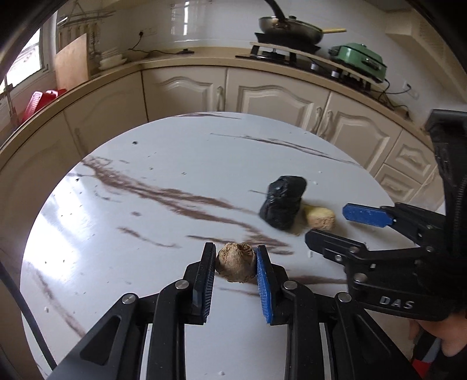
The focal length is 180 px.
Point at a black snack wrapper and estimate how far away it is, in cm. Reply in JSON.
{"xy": [279, 210], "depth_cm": 18.8}
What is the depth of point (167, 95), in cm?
70.4
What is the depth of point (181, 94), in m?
0.697
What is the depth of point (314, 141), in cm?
33.9
